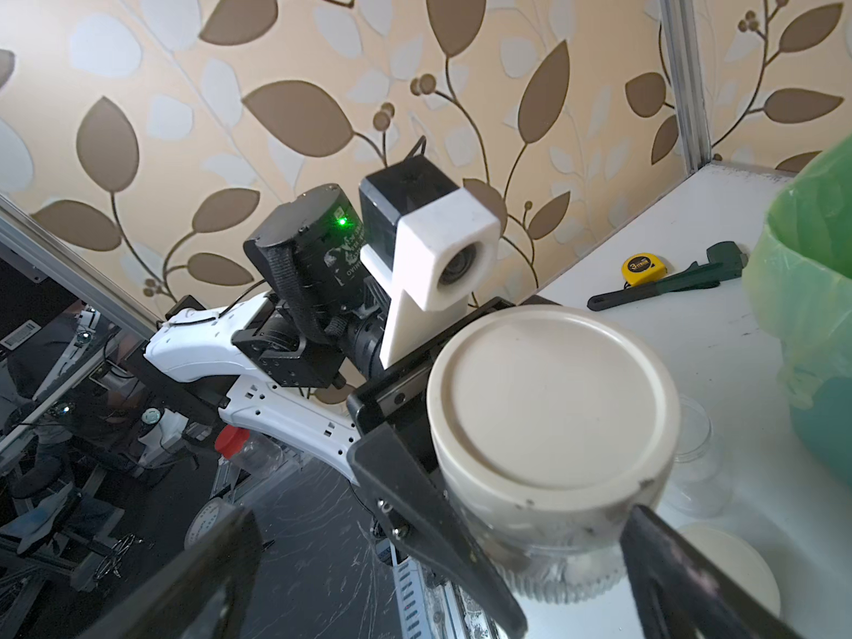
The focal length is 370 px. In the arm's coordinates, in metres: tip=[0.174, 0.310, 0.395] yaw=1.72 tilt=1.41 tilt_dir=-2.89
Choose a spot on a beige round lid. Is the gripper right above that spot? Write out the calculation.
Beige round lid: at (552, 397)
Where the gripper would land: below the image
Offset right in the image ≈ 0.034 m
Offset up in the image ≈ 0.040 m
Image right, in the arm's axes = (cos(yaw), sin(yaw)) = (cos(1.72), sin(1.72)) = (-0.149, 0.989)
Image up, in the arm's axes = (-sin(yaw), cos(yaw)) = (-0.989, -0.149)
Move = offset right × image right + offset up × image up = 0.034 × (-0.149, 0.989) + 0.040 × (-0.989, -0.149) = (-0.045, 0.028) m
Target = tip + move = (0.174, 0.310) + (-0.045, 0.028) = (0.129, 0.338) m
Distance to move = √((-0.045)² + 0.028²) = 0.053 m
Lined up (within 0.02 m)? 0.053 ≥ 0.02, so no
